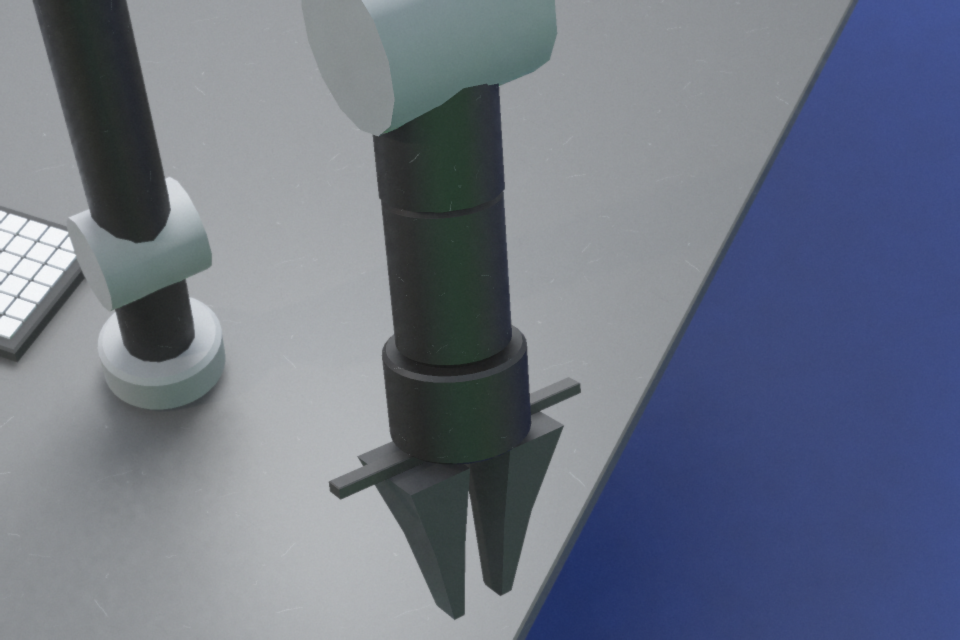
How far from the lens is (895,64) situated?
267.1 centimetres

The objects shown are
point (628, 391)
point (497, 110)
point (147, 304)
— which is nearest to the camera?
point (497, 110)

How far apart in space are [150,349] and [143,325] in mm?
26

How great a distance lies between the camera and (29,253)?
43.41 inches

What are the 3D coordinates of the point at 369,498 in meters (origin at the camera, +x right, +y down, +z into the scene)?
(-0.077, 0.124, 0.979)

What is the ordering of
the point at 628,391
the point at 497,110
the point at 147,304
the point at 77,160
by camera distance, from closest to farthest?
1. the point at 497,110
2. the point at 77,160
3. the point at 147,304
4. the point at 628,391

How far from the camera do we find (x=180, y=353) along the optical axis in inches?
39.94

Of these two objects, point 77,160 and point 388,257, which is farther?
point 77,160

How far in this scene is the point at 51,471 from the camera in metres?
0.986

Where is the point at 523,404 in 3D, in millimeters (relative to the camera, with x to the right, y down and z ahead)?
(19, 36, 605)

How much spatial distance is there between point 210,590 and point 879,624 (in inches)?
47.22

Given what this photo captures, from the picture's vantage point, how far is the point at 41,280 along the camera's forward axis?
1.084 meters

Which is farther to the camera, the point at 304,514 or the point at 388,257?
the point at 304,514

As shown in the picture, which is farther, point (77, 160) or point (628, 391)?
point (628, 391)

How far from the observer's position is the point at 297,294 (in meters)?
1.105

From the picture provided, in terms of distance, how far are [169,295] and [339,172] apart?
0.894 ft

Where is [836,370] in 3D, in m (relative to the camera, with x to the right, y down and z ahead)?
(0.548, 0.078, 2.160)

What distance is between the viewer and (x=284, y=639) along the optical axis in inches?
35.62

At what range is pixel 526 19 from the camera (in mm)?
529

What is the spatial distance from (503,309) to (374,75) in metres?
0.120

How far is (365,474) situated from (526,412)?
75mm

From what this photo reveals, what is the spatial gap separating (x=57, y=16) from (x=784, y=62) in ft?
2.435

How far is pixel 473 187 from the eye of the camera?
55.2 centimetres
